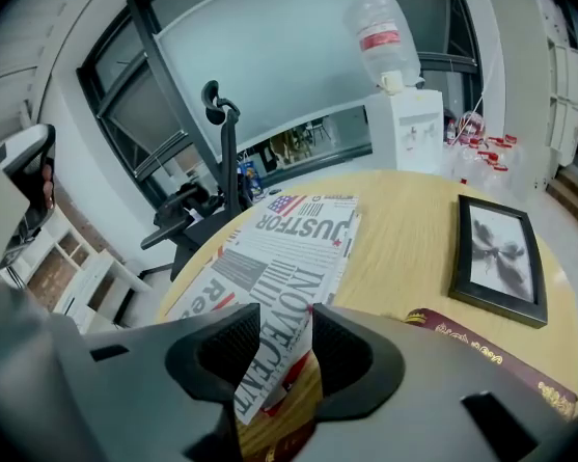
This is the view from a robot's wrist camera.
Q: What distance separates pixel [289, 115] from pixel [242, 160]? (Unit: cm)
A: 52.1cm
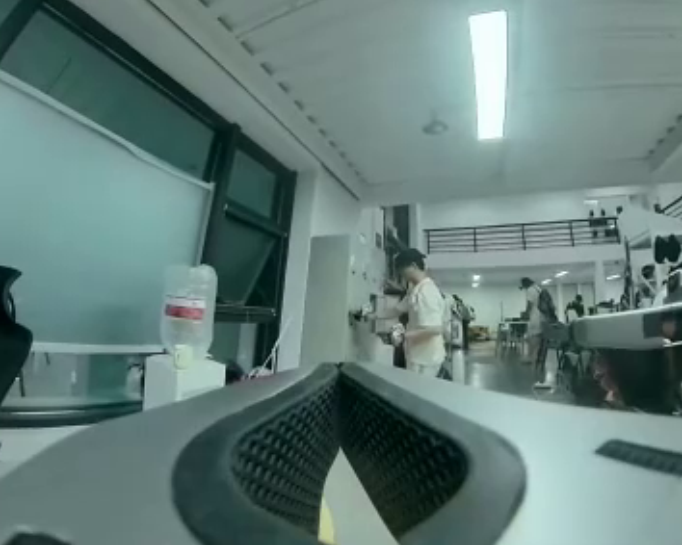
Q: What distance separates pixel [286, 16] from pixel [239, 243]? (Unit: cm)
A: 180.7cm
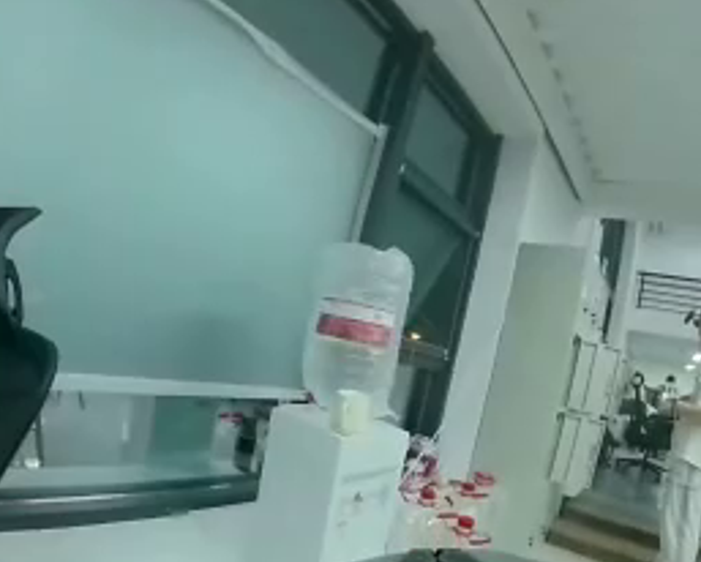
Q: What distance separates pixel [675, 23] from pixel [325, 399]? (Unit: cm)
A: 231.0cm
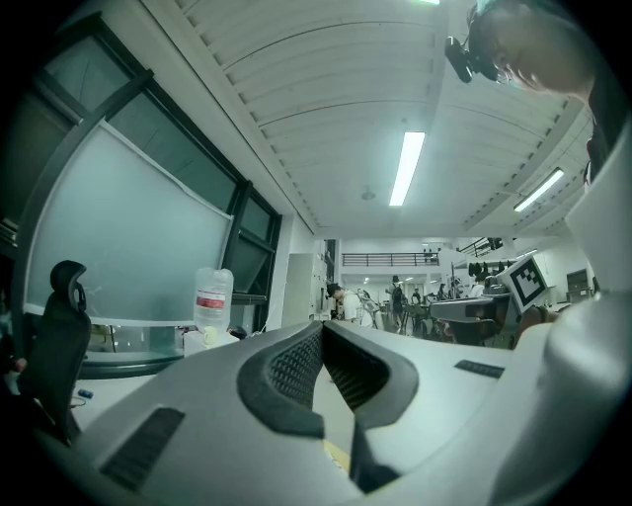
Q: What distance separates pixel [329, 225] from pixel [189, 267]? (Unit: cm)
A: 298.0cm
